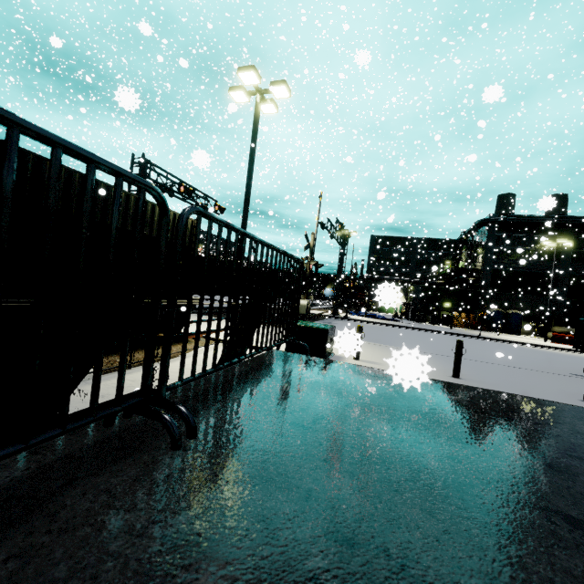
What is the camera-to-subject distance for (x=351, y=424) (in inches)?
59.4

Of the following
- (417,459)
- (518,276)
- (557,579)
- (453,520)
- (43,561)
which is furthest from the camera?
(518,276)

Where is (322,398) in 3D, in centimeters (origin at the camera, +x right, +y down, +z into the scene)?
(19, 67, 184)

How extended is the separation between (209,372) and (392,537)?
1.09m

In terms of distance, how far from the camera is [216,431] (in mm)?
1284

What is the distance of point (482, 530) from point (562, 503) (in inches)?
17.6

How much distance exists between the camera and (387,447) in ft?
4.31

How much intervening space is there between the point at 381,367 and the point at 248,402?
850 centimetres

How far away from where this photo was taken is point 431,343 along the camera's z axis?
62.5ft

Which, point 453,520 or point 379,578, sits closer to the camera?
point 379,578

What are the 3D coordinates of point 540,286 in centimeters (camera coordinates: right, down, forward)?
(3071, -73, 3606)

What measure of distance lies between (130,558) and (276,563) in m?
0.33

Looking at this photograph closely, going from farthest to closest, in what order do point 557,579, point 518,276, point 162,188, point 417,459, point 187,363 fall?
point 518,276 → point 162,188 → point 187,363 → point 417,459 → point 557,579

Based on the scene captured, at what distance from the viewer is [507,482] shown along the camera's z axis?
45.3 inches

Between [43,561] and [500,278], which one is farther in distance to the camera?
[500,278]

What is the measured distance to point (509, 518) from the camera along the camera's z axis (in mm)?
945

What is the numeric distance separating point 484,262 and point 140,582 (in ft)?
149

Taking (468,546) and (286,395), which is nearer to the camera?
(468,546)

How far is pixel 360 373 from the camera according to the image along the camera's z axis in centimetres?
256

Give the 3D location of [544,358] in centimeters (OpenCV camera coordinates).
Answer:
(1586, 416, 1836)

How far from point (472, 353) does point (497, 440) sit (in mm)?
17921

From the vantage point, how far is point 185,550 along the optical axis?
0.70 m

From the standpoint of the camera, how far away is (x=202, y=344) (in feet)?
33.5
